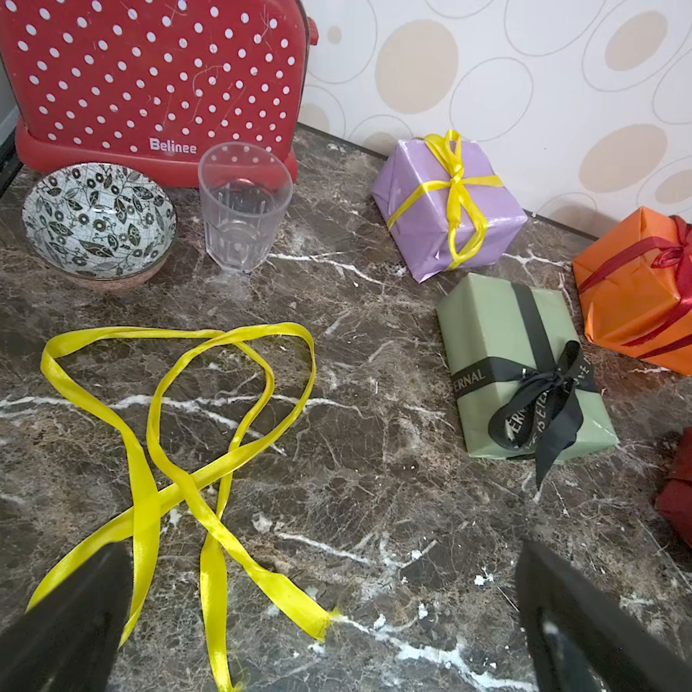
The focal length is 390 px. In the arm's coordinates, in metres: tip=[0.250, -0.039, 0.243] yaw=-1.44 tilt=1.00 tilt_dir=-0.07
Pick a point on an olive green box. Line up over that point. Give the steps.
Olive green box: at (485, 323)
Going straight down, the gripper lands at: (228, 571)
Offset right in the picture ≈ 0.226 m
Offset up in the picture ≈ 0.206 m
Picture right, in the arm's axes = (cos(yaw), sin(yaw)) = (cos(-1.44), sin(-1.44)) = (0.130, -0.991)
Picture up, in the arm's axes = (-sin(yaw), cos(yaw)) = (0.991, 0.130)
Move = offset right × picture right + offset up × picture up = 0.226 × (0.130, -0.991) + 0.206 × (0.991, 0.130) = (0.234, -0.197) m
Goal = tip + move = (0.250, -0.039) + (0.234, -0.197) = (0.484, -0.236) m
Distance to move = √(0.234² + (-0.197)²) = 0.306 m
Already lined up (within 0.02 m)? 0.306 ≥ 0.02, so no
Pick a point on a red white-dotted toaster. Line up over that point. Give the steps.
Red white-dotted toaster: at (156, 72)
Going straight down, the gripper lands at: (228, 571)
Offset right in the picture ≈ -0.110 m
Offset up in the picture ≈ 0.342 m
Picture right, in the arm's axes = (cos(yaw), sin(yaw)) = (cos(-1.44), sin(-1.44)) = (0.130, -0.991)
Picture up, in the arm's axes = (-sin(yaw), cos(yaw)) = (0.991, 0.130)
Move = offset right × picture right + offset up × picture up = -0.110 × (0.130, -0.991) + 0.342 × (0.991, 0.130) = (0.325, 0.153) m
Goal = tip + move = (0.250, -0.039) + (0.325, 0.153) = (0.575, 0.114) m
Distance to move = √(0.325² + 0.153²) = 0.359 m
Already lined up (within 0.02 m)? 0.359 ≥ 0.02, so no
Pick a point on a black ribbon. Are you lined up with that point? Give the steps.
Black ribbon: at (545, 381)
Going straight down, the gripper lands at: (228, 571)
Offset right in the picture ≈ 0.267 m
Offset up in the picture ≈ 0.145 m
Picture right, in the arm's axes = (cos(yaw), sin(yaw)) = (cos(-1.44), sin(-1.44)) = (0.130, -0.991)
Picture up, in the arm's axes = (-sin(yaw), cos(yaw)) = (0.991, 0.130)
Move = offset right × picture right + offset up × picture up = 0.267 × (0.130, -0.991) + 0.145 × (0.991, 0.130) = (0.178, -0.246) m
Goal = tip + move = (0.250, -0.039) + (0.178, -0.246) = (0.428, -0.285) m
Distance to move = √(0.178² + (-0.246)²) = 0.304 m
Lined up (within 0.02 m)? 0.304 ≥ 0.02, so no
